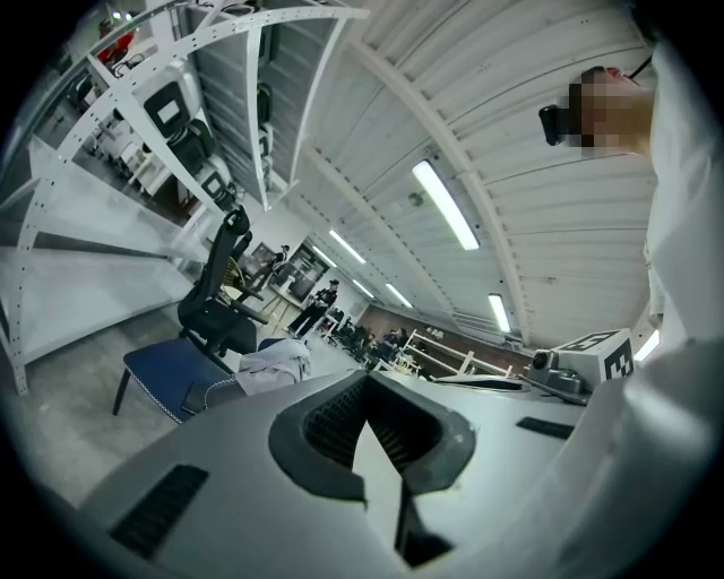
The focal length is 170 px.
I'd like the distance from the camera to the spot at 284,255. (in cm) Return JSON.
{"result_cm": 441.0}
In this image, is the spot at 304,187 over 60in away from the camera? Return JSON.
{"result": true}
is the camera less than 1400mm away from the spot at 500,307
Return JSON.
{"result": false}
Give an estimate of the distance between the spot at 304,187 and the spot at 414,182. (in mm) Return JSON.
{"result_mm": 2916}
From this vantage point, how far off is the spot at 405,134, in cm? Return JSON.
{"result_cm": 150.4}
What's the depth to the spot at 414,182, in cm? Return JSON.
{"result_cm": 203.8}
